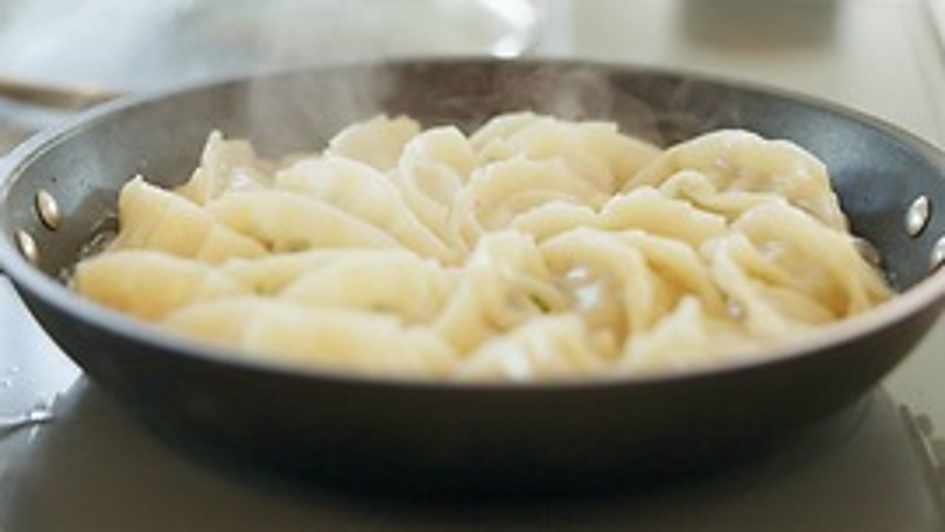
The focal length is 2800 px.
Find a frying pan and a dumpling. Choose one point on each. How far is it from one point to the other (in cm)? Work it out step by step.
Frying pan: pixel (470, 414), depth ≈ 70.1 cm
Dumpling: pixel (344, 341), depth ≈ 72.9 cm
Gap across the image ≈ 3.7 cm
Depth gap = 72.9 - 70.1 = 2.8 cm
Straight-line distance = √(gap across the image² + depth gap²) = √(3.7² + 2.8²) = 4.6 cm
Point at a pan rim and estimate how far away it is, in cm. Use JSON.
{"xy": [425, 386], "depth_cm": 69.4}
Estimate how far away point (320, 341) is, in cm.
73.0
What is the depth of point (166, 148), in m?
0.905
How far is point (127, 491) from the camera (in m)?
0.769
